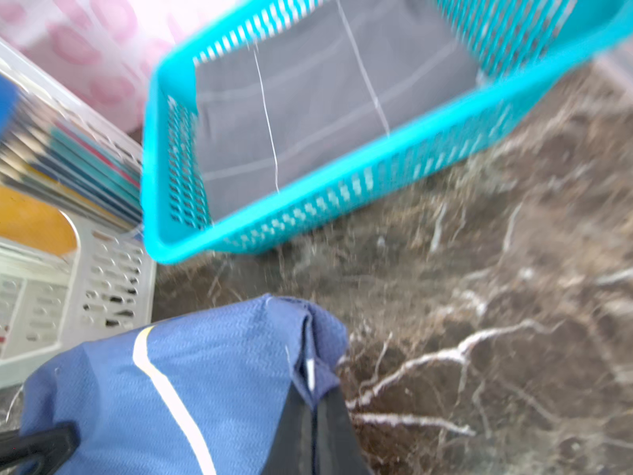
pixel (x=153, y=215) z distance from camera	8.5 inches.
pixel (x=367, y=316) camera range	9.4 inches.
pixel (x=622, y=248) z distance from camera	7.8 inches.
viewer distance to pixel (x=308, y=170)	8.3 inches.
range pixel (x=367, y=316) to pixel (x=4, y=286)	17.1 inches.
